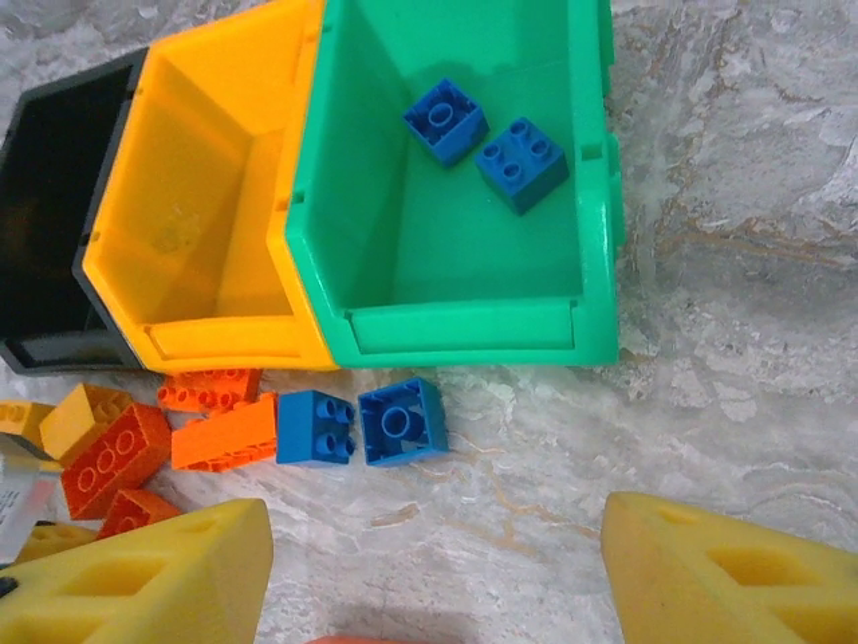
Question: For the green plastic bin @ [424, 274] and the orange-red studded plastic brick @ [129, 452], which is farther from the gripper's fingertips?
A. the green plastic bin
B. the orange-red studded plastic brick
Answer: B.

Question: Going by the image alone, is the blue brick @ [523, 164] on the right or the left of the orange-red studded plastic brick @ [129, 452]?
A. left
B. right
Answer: B.

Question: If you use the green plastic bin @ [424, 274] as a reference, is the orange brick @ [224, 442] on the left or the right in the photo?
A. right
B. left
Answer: B.

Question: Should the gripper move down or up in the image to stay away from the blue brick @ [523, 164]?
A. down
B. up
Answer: A.

